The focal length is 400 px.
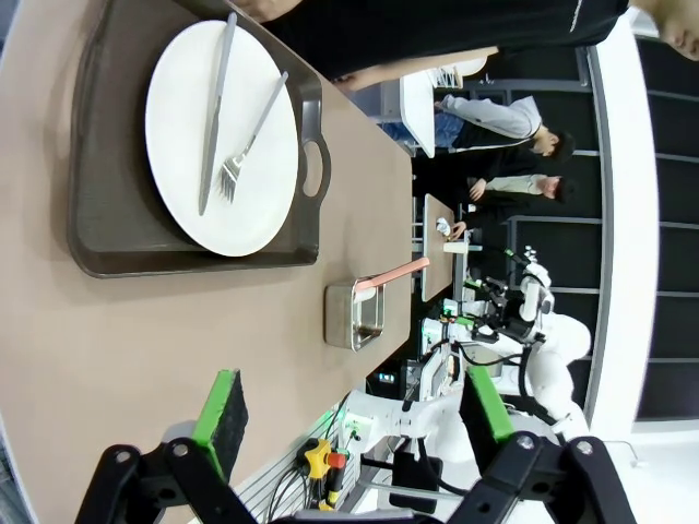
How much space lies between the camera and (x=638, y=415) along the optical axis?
13.027 feet

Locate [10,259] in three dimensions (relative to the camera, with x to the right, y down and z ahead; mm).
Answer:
(-229, -6, 199)

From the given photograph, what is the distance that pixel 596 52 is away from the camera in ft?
11.487

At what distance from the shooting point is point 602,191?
3964 millimetres

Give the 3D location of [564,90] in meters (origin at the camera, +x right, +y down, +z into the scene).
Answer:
(2.601, -2.146, 3.932)

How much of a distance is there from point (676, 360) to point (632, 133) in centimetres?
289.1

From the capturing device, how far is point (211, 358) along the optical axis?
0.405 m

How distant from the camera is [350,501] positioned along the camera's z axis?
3.988 ft

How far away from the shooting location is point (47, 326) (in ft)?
0.747

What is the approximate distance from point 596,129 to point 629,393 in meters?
3.262

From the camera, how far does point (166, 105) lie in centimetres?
30.5

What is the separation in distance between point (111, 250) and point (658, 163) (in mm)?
5160

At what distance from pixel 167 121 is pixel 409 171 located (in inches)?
38.31

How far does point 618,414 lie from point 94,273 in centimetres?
547.5

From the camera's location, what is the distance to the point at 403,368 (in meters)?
2.354

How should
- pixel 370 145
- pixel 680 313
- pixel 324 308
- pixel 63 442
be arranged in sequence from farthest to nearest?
pixel 680 313 > pixel 370 145 > pixel 324 308 > pixel 63 442

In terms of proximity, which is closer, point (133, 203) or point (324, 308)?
point (133, 203)

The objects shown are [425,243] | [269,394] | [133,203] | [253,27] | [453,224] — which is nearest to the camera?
[133,203]

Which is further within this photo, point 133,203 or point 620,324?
point 620,324

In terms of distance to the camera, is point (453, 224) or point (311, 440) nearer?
point (311, 440)

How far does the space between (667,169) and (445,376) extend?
3.729m

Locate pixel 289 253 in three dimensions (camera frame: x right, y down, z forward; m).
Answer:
(-0.080, -0.020, 0.546)

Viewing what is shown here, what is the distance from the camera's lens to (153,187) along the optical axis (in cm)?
32.1
